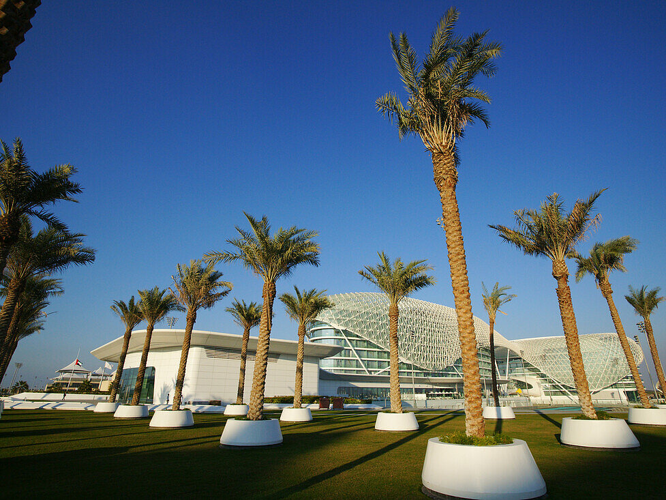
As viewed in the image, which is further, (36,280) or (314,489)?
(36,280)

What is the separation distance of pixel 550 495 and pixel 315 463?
5397mm

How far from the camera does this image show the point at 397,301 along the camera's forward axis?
24.1 metres

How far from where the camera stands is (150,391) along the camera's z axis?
53067 millimetres

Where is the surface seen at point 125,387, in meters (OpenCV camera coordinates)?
(-31.65, 20.88, 55.97)

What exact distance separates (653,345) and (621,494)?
1172 inches

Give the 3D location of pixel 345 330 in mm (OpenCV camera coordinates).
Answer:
(2824, 17336, 78662)

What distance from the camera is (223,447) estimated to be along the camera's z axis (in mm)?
12078

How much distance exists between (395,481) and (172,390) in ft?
168

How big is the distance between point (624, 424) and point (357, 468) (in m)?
8.89

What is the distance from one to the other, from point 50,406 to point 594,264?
5076 cm

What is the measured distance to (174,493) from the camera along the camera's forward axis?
6629 millimetres

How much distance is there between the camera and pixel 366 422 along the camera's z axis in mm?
22995

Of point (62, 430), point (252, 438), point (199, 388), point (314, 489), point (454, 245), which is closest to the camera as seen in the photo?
point (314, 489)

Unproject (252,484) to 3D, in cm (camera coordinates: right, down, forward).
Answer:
(-158, 462, 720)

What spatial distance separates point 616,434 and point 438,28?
13448mm

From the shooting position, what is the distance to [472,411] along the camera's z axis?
821 centimetres

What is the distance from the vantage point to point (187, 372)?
50.4m

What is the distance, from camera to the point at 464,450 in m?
6.25

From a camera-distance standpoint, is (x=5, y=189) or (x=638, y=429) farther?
(x=638, y=429)

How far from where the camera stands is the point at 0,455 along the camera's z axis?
34.6 ft

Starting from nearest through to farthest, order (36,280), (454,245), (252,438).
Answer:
(454,245)
(252,438)
(36,280)

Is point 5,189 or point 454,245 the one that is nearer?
point 454,245
